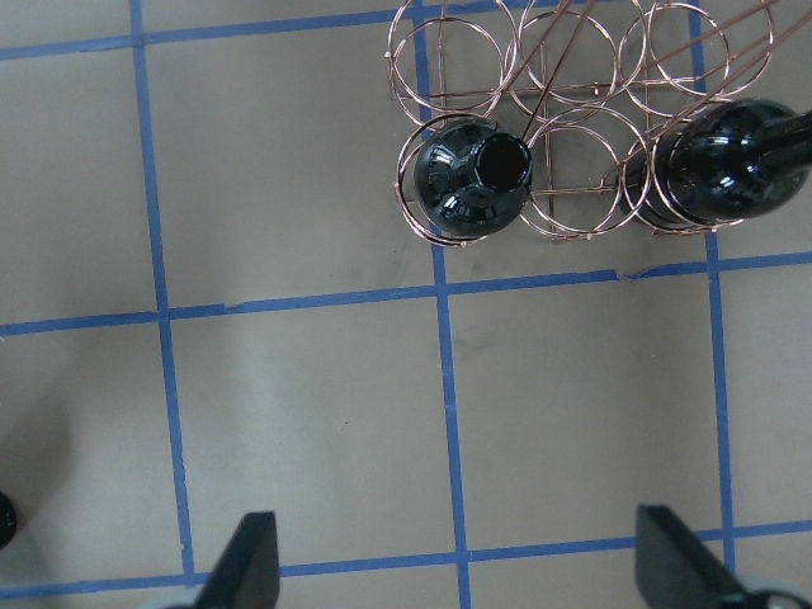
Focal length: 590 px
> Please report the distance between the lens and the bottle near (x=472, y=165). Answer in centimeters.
Approximately 26.1 cm.
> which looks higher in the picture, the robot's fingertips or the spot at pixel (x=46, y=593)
The robot's fingertips.
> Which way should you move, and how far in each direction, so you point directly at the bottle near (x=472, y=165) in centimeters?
Right 1.6 cm, up 10.7 cm.
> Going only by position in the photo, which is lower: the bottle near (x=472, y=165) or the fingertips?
The fingertips.
